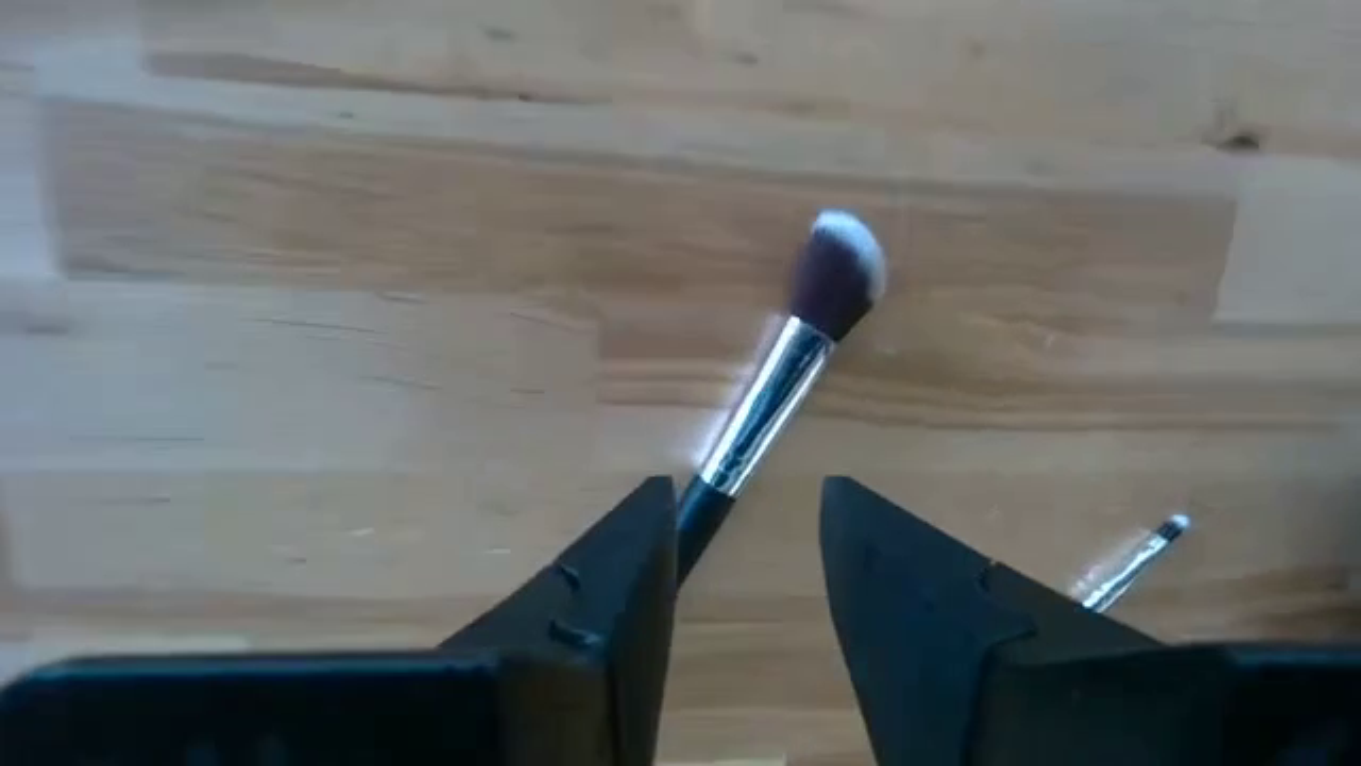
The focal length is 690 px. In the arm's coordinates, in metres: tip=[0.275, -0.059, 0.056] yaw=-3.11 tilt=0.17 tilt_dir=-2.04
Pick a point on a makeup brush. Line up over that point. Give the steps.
Makeup brush: pixel (843, 269)
Spot straight below the gripper: (713, 398)
Offset right in the image ≈ 0.031 m
Offset up in the image ≈ 0.033 m
Image right, in the arm's axes = (cos(yaw), sin(yaw)) = (cos(-3.11), sin(-3.11)) = (-1.000, -0.032)
Image up, in the arm's axes = (-sin(yaw), cos(yaw)) = (0.032, -1.000)
Move = offset right × image right + offset up × image up = 0.031 × (-1.000, -0.032) + 0.033 × (0.032, -1.000) = (-0.030, -0.034) m
Goal = tip + move = (0.275, -0.059) + (-0.030, -0.034) = (0.245, -0.093) m
Length of the move = √((-0.030)² + (-0.034)²) = 0.045 m
Lined up before moving (within 0.02 m)? 0.045 ≥ 0.02, so no
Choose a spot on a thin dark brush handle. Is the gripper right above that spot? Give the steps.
Thin dark brush handle: pixel (702, 513)
Spot straight below the gripper: (713, 398)
Offset right in the image ≈ -0.003 m
Offset up in the image ≈ -0.029 m
Image right, in the arm's axes = (cos(yaw), sin(yaw)) = (cos(-3.11), sin(-3.11)) = (-1.000, -0.032)
Image up, in the arm's axes = (-sin(yaw), cos(yaw)) = (0.032, -1.000)
Move = offset right × image right + offset up × image up = -0.003 × (-1.000, -0.032) + (-0.029) × (0.032, -1.000) = (0.002, 0.029) m
Goal = tip + move = (0.275, -0.059) + (0.002, 0.029) = (0.277, -0.030) m
Length of the move = √(0.002² + 0.029²) = 0.029 m
Lined up (within 0.02 m)? 0.029 ≥ 0.02, so no
